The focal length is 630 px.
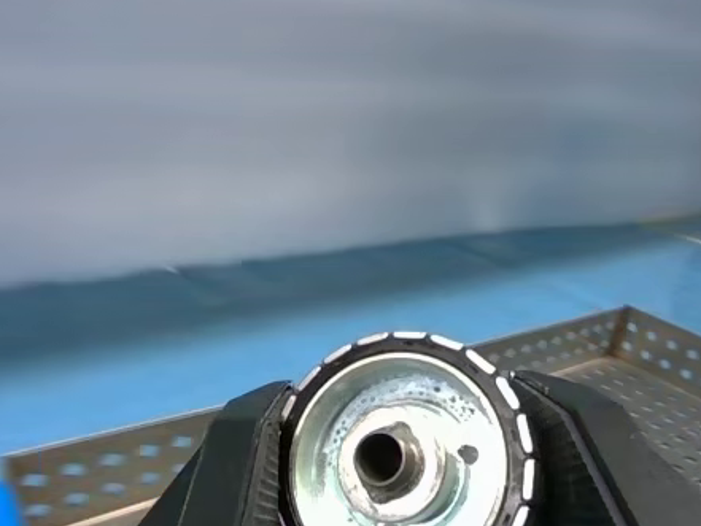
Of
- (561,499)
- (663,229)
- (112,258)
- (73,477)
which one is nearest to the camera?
(561,499)

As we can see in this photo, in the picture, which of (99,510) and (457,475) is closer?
(457,475)

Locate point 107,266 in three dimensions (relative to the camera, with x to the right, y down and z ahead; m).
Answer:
(-0.188, 0.003, 0.485)

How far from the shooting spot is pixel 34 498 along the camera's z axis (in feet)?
0.800

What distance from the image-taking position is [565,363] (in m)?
0.412

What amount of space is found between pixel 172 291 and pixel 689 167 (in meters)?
0.743

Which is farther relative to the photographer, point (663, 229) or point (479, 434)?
point (663, 229)

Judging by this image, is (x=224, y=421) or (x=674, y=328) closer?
(x=224, y=421)

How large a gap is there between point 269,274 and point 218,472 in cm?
48.5

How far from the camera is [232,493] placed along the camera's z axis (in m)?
0.067

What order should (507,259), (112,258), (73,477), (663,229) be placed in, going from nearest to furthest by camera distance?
(73,477)
(112,258)
(507,259)
(663,229)

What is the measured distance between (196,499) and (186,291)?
1.496 ft

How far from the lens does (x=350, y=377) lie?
87 millimetres

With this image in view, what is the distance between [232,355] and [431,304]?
18.3 centimetres

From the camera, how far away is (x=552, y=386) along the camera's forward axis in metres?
0.080

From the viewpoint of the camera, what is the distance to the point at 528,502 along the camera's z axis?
0.076 m

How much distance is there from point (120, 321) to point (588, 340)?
0.329m

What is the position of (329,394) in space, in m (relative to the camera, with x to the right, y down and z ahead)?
(-0.003, 0.018, 0.087)

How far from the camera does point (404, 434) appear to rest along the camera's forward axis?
0.268ft

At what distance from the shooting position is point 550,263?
65.5cm

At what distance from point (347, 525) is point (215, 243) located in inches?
18.21

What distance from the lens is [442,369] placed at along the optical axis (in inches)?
3.38

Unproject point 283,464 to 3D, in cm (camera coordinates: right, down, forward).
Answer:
(-0.9, 2.7, 8.3)
